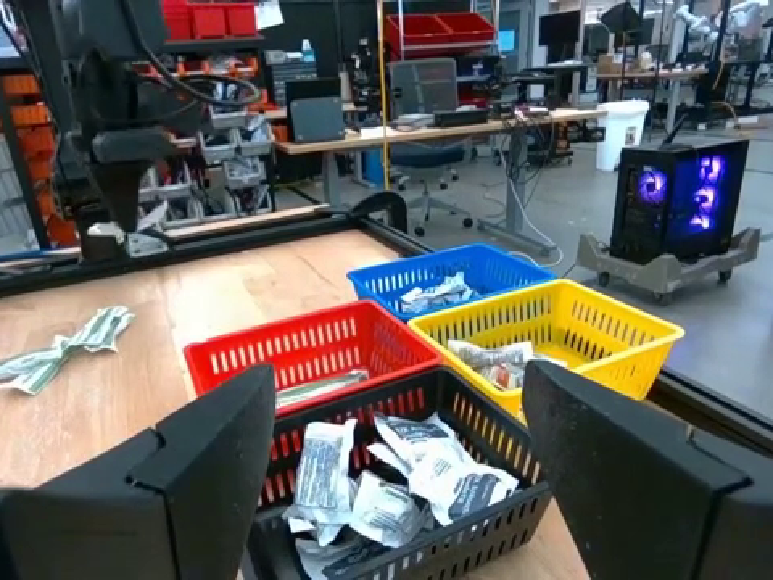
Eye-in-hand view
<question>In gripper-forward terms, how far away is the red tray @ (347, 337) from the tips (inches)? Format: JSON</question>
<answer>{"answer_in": 11.3}</answer>
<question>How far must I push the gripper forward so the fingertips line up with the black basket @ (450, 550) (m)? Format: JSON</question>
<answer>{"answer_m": 0.086}</answer>
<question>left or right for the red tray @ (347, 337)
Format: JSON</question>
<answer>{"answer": "left"}</answer>
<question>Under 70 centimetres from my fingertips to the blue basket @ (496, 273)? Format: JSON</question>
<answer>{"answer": true}</answer>
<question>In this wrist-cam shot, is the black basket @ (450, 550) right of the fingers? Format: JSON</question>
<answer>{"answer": true}</answer>
